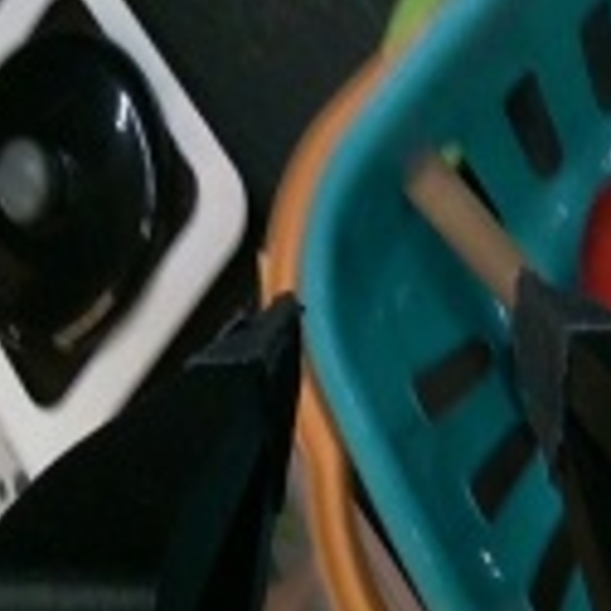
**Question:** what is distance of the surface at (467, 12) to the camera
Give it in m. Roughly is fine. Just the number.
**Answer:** 0.20

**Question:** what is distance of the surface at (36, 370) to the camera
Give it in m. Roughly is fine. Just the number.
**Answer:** 0.37

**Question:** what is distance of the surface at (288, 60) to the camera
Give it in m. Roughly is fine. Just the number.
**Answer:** 0.35

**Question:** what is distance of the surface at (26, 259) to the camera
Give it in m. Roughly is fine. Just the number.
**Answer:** 0.35

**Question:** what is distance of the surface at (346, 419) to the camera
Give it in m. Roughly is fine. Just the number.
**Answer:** 0.20

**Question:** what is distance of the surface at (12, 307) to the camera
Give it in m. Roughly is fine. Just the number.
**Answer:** 0.36

